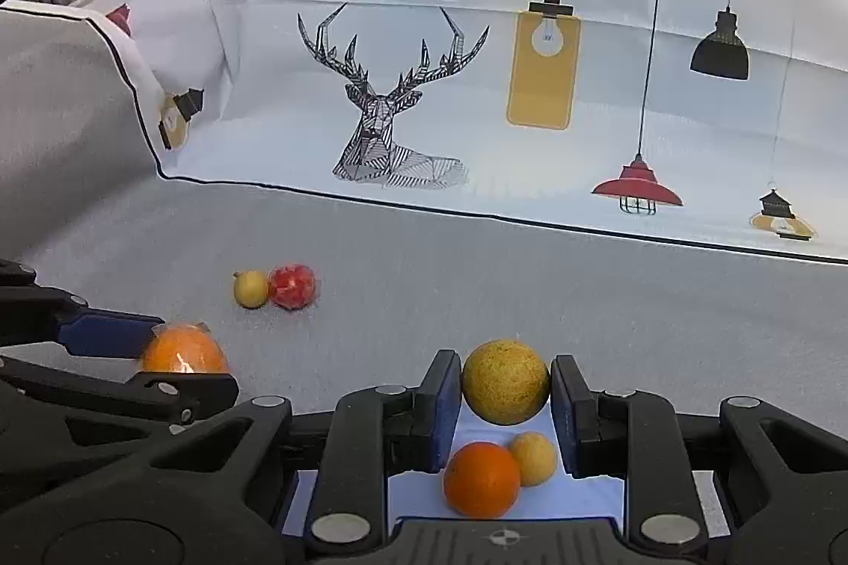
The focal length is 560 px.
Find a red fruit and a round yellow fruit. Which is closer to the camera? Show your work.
Red fruit: pixel (294, 285), depth ≈ 35.0 cm
Round yellow fruit: pixel (505, 380), depth ≈ 13.2 cm
Depths: 13.2 < 35.0
Closer to the camera: round yellow fruit
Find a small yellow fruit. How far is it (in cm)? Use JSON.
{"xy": [535, 454], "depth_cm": 26.3}
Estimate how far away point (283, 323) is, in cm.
35.0
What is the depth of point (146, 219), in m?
0.420
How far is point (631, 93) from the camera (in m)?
0.513
